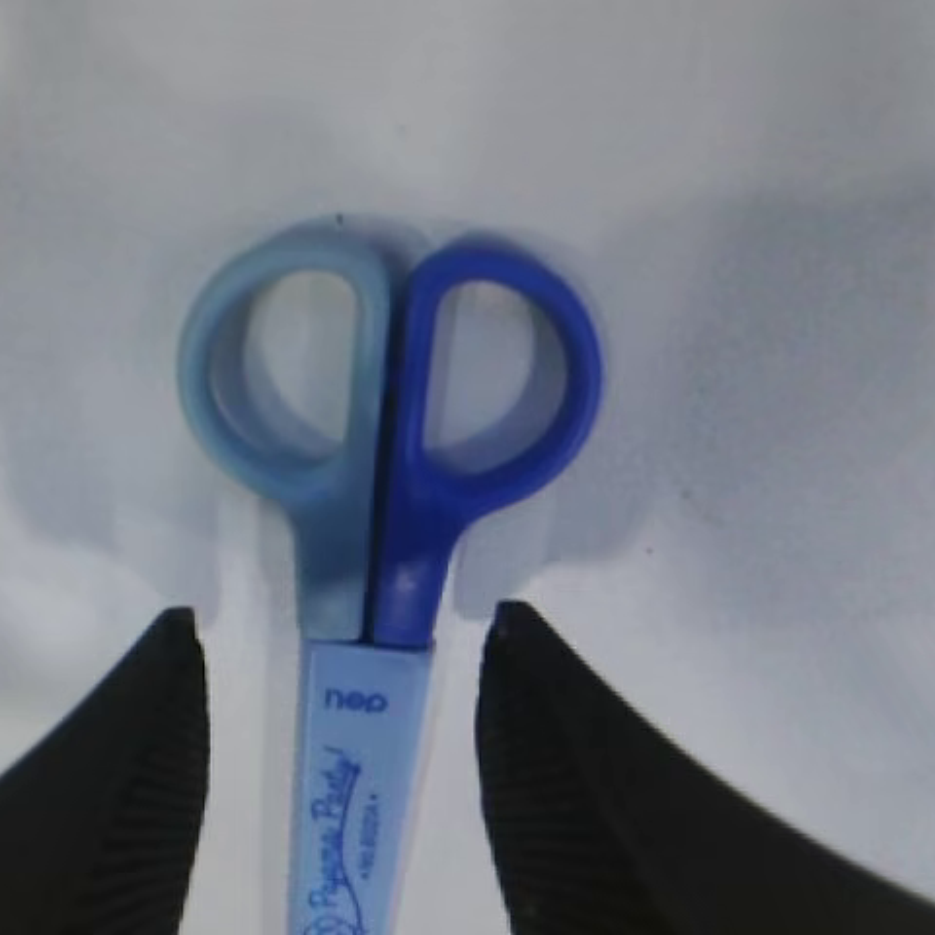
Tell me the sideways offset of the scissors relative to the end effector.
0.6cm to the right
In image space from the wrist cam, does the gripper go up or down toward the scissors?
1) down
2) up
2)
